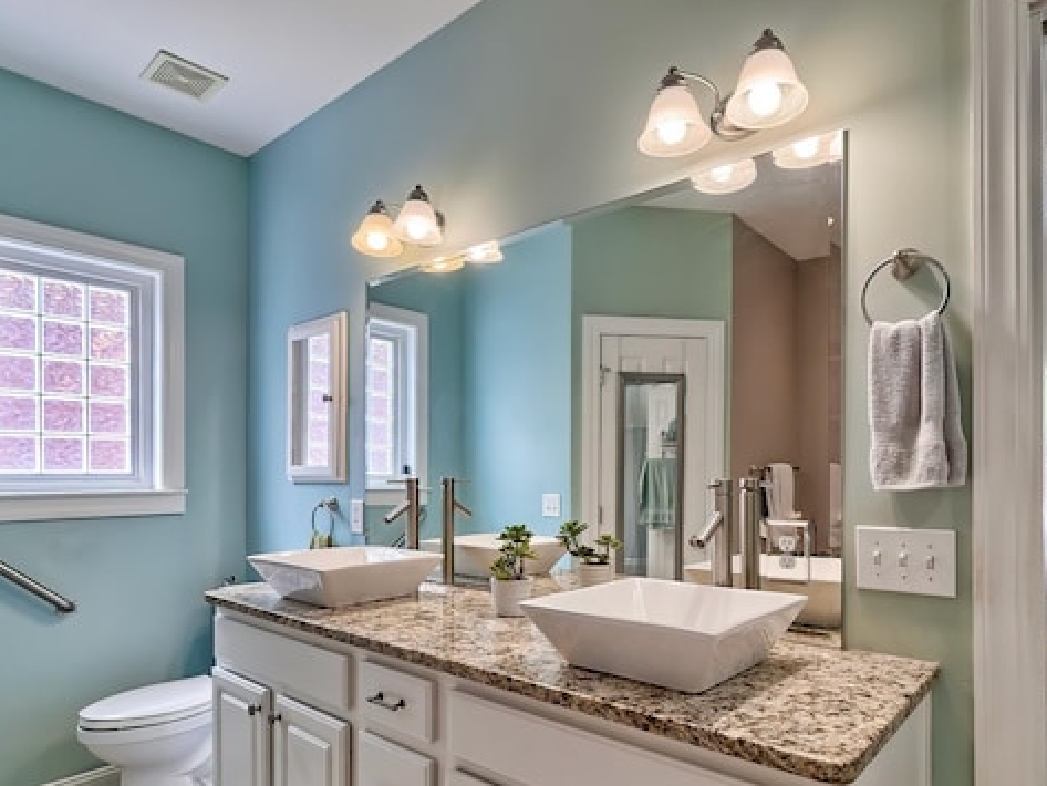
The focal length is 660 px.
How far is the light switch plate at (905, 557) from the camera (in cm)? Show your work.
Opposite edges: (855, 559), (956, 564)
Actual span: about 19.1 cm
Span in the image = sqrt((956 - 855)^2 + (564 - 559)^2) = 101 px
Distance from the camera = focal length * actual span / span in the image = 660 * 19.1 / 101 = 124.8 cm
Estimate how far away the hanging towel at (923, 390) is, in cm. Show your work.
Opposite edges: (907, 319), (921, 490)
Actual span: about 31.0 cm
Span in the image = sqrt((921 - 907)^2 + (490 - 319)^2) = 172 px
Distance from the camera = focal length * actual span / span in the image = 660 * 31.0 / 172 = 119.0 cm
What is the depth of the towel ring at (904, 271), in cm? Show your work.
Opposite edges: (860, 289), (951, 289)
Actual span: about 17.3 cm
Span in the image = 951 - 860 = 91 px
Distance from the camera = focal length * actual span / span in the image = 660 * 17.3 / 91 = 125.5 cm
